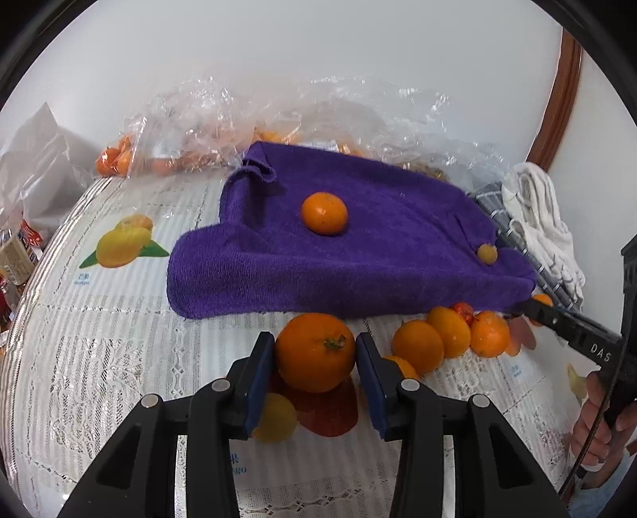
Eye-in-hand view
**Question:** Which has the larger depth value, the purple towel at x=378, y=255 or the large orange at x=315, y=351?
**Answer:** The purple towel sits farther back.

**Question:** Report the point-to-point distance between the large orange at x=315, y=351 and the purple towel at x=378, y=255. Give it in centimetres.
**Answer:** I'd say 13.1 cm.

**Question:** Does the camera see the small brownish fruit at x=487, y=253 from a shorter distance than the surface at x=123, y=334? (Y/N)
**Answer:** N

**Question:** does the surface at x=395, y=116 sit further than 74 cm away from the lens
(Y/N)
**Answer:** N

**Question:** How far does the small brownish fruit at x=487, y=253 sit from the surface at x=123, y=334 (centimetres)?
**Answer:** About 35.8 cm, straight-line.

